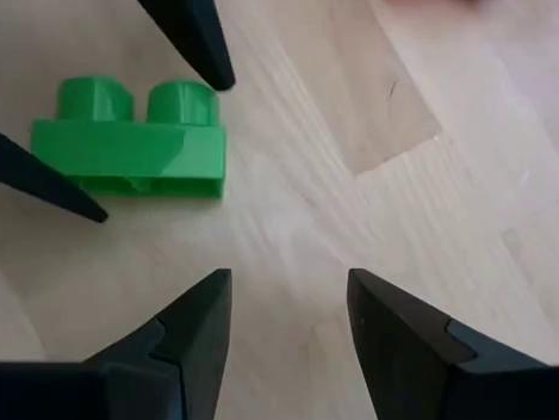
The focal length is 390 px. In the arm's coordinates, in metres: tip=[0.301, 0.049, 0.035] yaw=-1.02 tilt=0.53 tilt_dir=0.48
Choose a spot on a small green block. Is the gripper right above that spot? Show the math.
Small green block: at (159, 158)
Spot straight below the gripper: (275, 283)
Gap right in the picture ≈ -0.041 m
Gap up in the picture ≈ 0.042 m
Picture right, in the arm's axes = (cos(yaw), sin(yaw)) = (cos(-1.02), sin(-1.02)) = (0.523, -0.852)
Picture up, in the arm's axes = (-sin(yaw), cos(yaw)) = (0.852, 0.523)
Move = gap right · picture right + gap up · picture up = -0.041 · (0.523, -0.852) + 0.042 · (0.852, 0.523) = (0.014, 0.057) m
Target = tip + move = (0.301, 0.049) + (0.014, 0.057) = (0.315, 0.106) m
Length of the move = √(0.014² + 0.057²) = 0.059 m
Lined up (within 0.02 m)? 0.059 ≥ 0.02, so no
